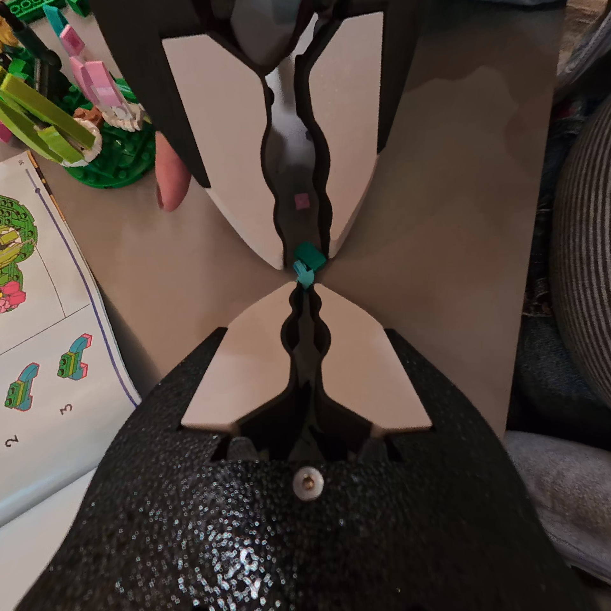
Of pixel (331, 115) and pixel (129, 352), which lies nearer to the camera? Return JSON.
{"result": "pixel (331, 115)"}
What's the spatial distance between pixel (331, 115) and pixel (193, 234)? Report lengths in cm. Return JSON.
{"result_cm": 10.0}
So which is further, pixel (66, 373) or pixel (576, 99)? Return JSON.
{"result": "pixel (576, 99)"}
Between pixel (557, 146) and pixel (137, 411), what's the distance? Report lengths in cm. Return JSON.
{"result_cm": 36.2}
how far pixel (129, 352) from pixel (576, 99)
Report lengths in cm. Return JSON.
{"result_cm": 40.7}
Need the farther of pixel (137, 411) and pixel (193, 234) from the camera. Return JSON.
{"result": "pixel (193, 234)"}
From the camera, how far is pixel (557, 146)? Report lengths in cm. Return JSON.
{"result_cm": 23.2}
